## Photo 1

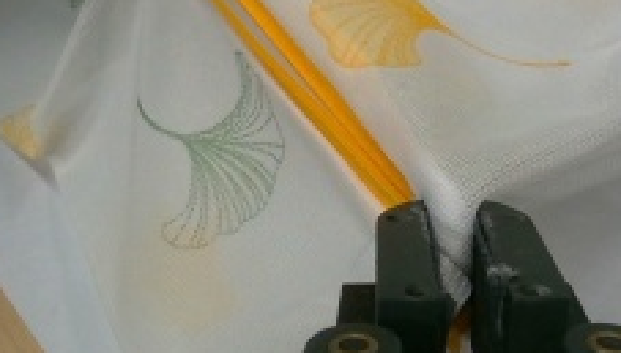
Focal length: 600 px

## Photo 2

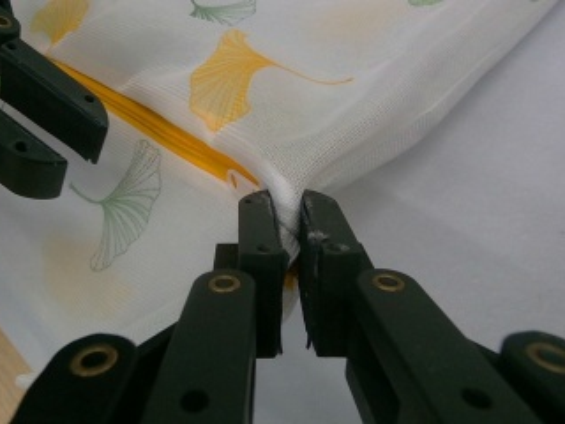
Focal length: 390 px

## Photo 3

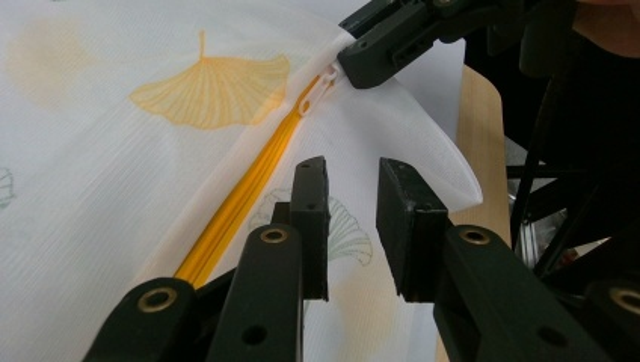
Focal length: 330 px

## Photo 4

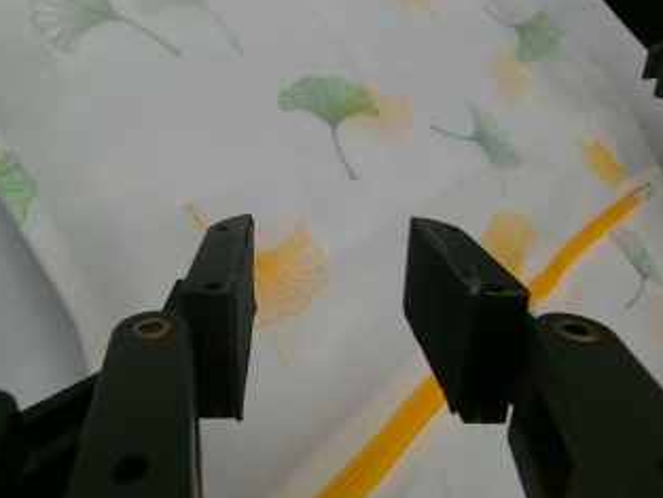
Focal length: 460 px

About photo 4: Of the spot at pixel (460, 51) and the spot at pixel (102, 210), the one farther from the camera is the spot at pixel (460, 51).
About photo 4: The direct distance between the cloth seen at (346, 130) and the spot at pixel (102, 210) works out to 13 cm.
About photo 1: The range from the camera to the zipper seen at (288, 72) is 17 cm.
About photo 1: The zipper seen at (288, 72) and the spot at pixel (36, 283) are 12 cm apart.
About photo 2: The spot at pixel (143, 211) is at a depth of 17 cm.
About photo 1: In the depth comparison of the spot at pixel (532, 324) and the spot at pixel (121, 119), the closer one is the spot at pixel (532, 324).
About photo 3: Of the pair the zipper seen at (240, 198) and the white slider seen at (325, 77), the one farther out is the white slider.
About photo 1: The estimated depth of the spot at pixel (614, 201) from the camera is 15 cm.
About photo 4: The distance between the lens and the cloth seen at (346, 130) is 23 cm.
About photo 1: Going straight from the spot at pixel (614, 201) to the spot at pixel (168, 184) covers 14 cm.
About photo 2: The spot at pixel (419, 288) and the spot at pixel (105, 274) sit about 14 cm from each other.
